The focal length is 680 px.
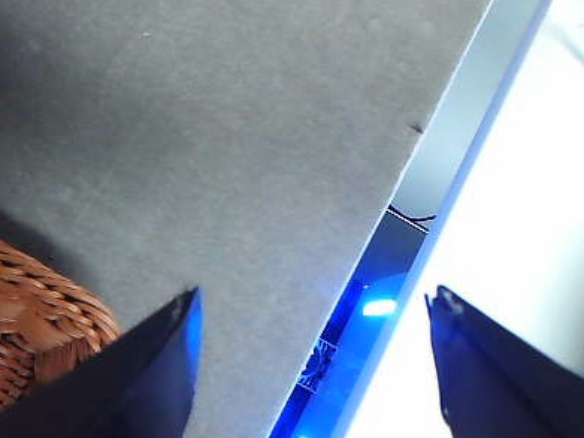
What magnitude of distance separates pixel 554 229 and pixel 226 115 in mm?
213

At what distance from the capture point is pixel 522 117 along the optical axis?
1.373ft

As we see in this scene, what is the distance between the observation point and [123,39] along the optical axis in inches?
14.86

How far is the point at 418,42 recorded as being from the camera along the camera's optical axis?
1.356ft

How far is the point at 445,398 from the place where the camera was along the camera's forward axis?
126 millimetres

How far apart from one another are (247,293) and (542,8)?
0.268m

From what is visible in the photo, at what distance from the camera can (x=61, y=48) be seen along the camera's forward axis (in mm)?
370

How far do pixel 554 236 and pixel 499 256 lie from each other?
0.040 meters

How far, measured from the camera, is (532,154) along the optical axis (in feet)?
1.370

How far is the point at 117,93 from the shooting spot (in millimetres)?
374

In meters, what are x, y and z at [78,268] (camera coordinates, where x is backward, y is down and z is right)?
(-0.363, 0.025, -0.112)

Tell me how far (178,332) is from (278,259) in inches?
10.73

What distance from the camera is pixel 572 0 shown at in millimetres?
433

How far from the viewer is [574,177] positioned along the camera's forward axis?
0.422 metres

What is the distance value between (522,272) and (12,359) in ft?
0.939

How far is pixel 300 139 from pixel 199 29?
8.6 centimetres

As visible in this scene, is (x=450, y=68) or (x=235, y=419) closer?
(x=235, y=419)

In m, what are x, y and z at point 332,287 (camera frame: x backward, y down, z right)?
(-0.390, 0.039, 0.023)

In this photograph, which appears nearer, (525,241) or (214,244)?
(214,244)

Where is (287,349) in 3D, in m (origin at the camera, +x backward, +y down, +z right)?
(-0.382, 0.072, -0.002)
